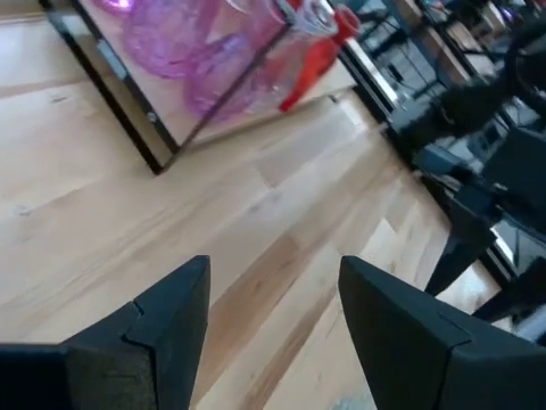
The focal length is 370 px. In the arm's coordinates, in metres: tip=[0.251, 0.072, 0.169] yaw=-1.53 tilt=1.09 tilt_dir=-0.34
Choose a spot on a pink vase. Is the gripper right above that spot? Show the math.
Pink vase: at (167, 27)
Where the gripper would land: (93, 375)
Error right in the picture: about -0.028 m, after correcting for the viewing angle (in raw pixels, the point is right of the landing spot)
Error up in the picture: about 0.236 m
Picture right, in the arm's axes = (cos(yaw), sin(yaw)) = (cos(-1.53), sin(-1.53)) = (0.041, -0.999)
Picture up, in the arm's axes = (-sin(yaw), cos(yaw)) = (0.999, 0.041)
Move = error right * picture right + error up * picture up = -0.028 * (0.041, -0.999) + 0.236 * (0.999, 0.041) = (0.235, 0.038) m
New position = tip + move = (0.251, 0.072) + (0.235, 0.038) = (0.486, 0.110) m
Length of the move = sqrt(0.235^2 + 0.038^2) = 0.238 m
Lined up (within 0.02 m)? 0.238 >= 0.02, so no
